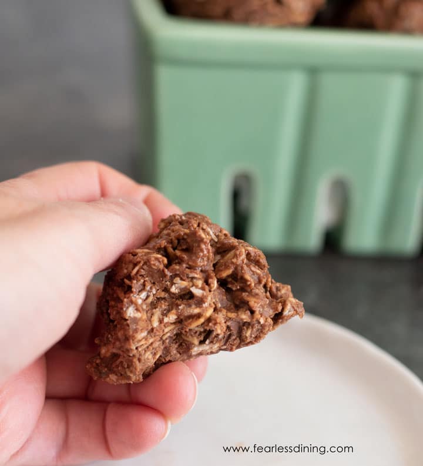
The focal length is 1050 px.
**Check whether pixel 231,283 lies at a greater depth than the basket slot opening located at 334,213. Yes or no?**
No

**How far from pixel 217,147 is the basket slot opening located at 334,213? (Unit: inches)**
2.4 in

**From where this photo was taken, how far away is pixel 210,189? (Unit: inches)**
14.6 in

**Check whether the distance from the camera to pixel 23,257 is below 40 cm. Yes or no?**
Yes

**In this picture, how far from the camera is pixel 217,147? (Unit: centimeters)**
35.9 cm

